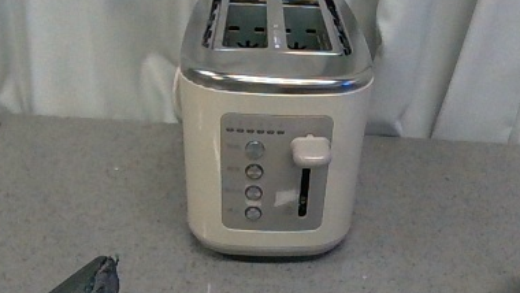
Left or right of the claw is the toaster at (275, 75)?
Left
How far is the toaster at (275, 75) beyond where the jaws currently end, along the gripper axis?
11.7 in
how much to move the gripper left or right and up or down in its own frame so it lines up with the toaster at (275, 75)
Left 0.7 in; down 2.7 in
